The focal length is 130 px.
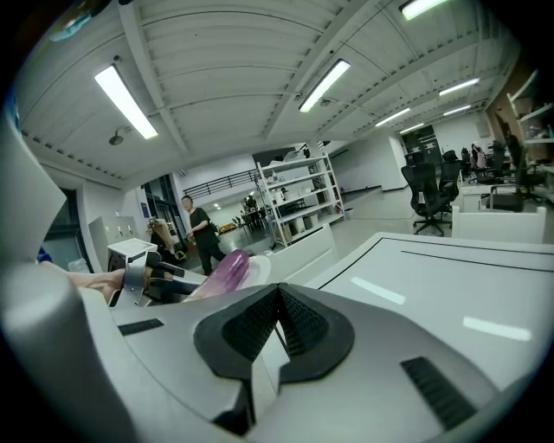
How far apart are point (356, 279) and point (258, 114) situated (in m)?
3.10

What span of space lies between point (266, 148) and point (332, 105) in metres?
2.07

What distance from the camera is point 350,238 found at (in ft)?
7.38

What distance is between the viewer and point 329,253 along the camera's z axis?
655mm

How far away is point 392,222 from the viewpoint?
201.8 cm

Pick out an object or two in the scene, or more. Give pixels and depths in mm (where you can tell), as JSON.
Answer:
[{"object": "table", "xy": [450, 286]}, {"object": "eggplant", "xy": [227, 271], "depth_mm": 175}]

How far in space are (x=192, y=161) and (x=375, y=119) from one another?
5.13 m

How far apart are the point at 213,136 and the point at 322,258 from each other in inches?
123.85

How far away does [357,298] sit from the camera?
24.6 centimetres

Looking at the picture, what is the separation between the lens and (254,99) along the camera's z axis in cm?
177.6

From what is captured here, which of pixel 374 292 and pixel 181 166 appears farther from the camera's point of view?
pixel 181 166

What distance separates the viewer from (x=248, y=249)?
3.00 metres

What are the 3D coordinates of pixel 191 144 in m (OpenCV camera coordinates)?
(-1.904, -1.666, 2.309)

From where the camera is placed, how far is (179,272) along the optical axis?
16.3cm

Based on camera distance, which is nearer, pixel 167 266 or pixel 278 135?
pixel 167 266

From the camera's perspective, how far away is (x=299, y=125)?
2989 millimetres

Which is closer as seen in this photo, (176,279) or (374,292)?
(176,279)

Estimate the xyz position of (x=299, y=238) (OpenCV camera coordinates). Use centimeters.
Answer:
(48.1, 41.4, 311.2)
